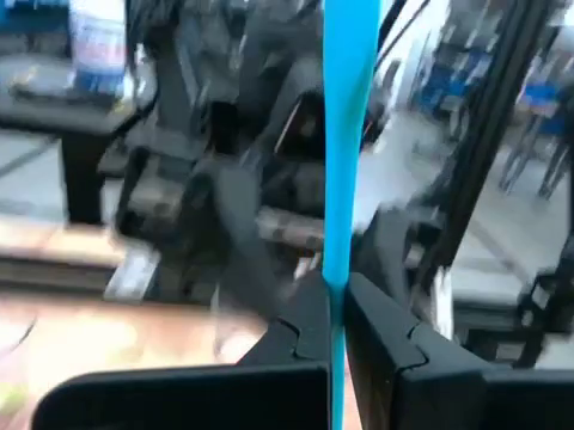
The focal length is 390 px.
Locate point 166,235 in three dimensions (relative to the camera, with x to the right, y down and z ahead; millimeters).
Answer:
(-56, 10, 183)

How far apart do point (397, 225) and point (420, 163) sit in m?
4.23

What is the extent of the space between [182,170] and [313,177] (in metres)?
0.07

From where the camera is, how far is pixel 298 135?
207 mm

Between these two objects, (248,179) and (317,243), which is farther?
(317,243)

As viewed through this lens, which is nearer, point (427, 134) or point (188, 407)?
point (188, 407)

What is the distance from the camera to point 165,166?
0.19m

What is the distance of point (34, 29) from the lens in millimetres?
811

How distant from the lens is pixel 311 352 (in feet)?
0.20

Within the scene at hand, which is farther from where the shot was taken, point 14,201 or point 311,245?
point 14,201

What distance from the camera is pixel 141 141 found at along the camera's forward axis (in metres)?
0.19

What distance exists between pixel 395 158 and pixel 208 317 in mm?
3906

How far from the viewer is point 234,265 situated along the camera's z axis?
0.485 ft

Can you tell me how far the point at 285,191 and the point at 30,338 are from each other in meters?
0.41

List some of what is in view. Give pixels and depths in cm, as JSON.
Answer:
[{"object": "blue strip", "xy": [341, 143], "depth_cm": 8.0}]

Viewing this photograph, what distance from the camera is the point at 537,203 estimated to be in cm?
406.5

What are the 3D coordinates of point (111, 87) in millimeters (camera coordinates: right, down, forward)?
(-403, -294, 906)

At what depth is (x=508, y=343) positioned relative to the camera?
598mm
